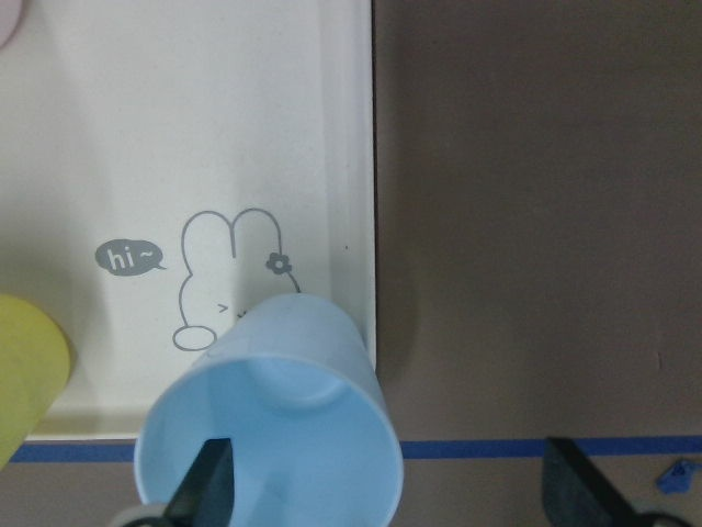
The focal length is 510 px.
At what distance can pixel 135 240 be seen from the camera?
0.21 metres

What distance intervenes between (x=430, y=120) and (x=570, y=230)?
7.3cm

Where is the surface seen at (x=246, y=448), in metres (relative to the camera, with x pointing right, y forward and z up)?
(-0.040, 0.187, -0.068)

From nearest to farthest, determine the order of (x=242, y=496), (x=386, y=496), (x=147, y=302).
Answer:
(x=386, y=496), (x=242, y=496), (x=147, y=302)

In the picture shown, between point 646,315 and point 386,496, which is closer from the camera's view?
point 386,496

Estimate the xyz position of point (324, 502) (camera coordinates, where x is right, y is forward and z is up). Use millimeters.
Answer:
(-10, 168, -80)

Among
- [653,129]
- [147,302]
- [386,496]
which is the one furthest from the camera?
[147,302]

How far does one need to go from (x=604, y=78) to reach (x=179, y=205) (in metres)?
0.17

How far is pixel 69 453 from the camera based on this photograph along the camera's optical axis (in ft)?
0.79

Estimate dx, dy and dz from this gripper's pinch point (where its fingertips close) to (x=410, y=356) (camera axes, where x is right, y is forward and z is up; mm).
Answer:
(13, 64, 17)

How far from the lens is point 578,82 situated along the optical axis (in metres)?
0.19

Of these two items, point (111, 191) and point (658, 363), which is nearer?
point (111, 191)

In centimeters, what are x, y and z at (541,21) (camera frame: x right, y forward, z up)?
(6.6, 18.0, 8.6)

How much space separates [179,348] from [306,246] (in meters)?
0.07

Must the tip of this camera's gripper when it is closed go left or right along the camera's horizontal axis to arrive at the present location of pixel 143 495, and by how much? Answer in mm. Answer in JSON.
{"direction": "left", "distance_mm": 71}

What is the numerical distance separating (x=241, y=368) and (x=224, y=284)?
0.04m

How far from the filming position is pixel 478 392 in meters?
0.23

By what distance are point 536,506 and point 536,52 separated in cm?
20.9

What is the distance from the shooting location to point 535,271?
211 millimetres

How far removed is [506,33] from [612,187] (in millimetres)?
73

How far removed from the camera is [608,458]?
0.790 feet

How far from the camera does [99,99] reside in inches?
7.44

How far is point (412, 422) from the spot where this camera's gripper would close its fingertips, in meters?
0.08

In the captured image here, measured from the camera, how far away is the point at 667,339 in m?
0.22

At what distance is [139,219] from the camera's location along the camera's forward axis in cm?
20.4

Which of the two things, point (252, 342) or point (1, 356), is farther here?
point (1, 356)

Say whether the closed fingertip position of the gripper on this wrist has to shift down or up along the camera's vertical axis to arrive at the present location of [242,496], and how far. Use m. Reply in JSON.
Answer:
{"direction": "down", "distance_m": 0.021}
